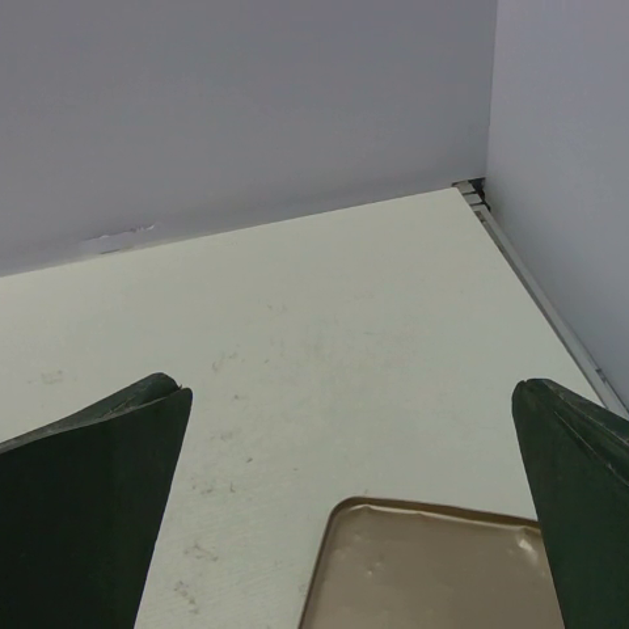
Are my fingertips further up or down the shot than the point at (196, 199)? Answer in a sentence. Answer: In the shot, the fingertips appear further down.
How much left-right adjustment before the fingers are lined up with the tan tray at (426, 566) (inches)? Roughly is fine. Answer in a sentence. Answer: Laterally, the tan tray at (426, 566) lies away from the gripper tips by 2 inches right.
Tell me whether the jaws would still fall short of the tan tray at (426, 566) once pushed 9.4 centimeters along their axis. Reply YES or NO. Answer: NO
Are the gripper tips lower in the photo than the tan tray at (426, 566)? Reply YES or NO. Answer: NO.
